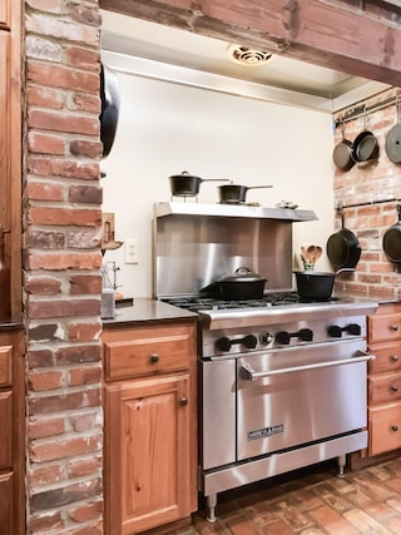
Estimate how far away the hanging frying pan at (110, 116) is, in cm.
156.2
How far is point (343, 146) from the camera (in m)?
2.88
